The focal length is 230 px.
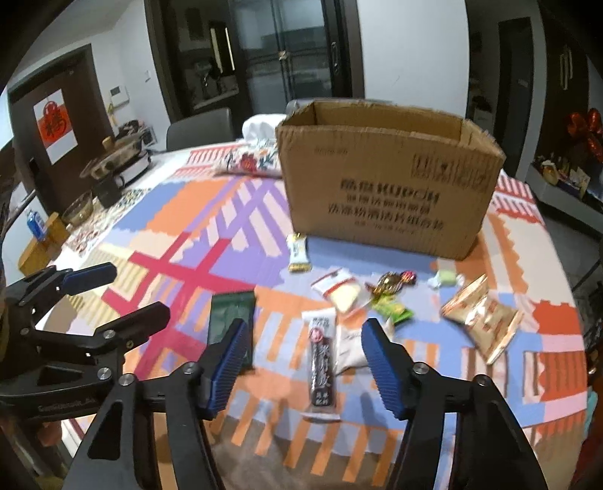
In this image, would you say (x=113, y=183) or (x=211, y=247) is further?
(x=113, y=183)

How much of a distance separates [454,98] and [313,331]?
1.41 meters

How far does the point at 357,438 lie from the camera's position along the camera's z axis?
146 mm

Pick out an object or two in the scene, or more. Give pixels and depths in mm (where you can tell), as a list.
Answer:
- open cardboard box (384,189): 219 mm
- long black-and-white packet (322,362): 183 mm
- red paper sign (57,126)
- gold wafer packets (482,320): 168 mm

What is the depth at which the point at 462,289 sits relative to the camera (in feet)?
0.67

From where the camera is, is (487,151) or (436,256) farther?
(436,256)

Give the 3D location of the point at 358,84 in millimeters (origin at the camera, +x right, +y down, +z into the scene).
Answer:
(296, -976, 1004)

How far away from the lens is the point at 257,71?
116.8 centimetres

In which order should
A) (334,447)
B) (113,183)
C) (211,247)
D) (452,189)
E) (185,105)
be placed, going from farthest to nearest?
(185,105)
(113,183)
(211,247)
(452,189)
(334,447)

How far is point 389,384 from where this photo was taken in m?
0.08

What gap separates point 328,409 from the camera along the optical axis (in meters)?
0.16

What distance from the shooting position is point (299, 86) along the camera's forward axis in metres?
1.20

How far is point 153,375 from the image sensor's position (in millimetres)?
194

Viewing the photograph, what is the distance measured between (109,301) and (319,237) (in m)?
0.35

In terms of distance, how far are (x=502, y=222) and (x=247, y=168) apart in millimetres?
502

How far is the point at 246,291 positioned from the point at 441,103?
137.7 centimetres

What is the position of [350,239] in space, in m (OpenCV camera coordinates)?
(0.058, -0.025, 0.291)

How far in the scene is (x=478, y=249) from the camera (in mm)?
262
